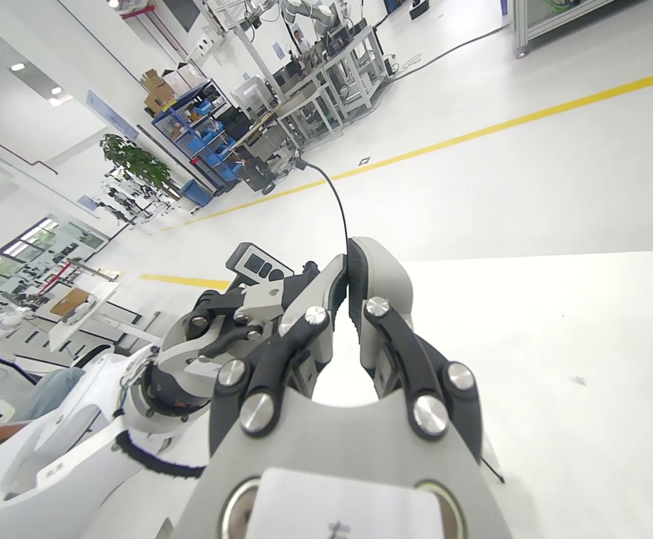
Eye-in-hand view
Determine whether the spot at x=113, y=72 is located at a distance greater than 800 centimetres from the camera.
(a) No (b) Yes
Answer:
a
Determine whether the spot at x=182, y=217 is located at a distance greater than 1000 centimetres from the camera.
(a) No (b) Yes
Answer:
a
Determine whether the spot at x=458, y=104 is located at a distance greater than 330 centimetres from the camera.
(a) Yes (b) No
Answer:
b
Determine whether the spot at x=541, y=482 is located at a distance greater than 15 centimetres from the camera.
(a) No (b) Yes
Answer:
b
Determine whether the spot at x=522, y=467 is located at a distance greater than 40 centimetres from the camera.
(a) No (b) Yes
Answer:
a
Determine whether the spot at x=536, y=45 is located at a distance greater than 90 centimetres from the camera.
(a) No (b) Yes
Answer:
b
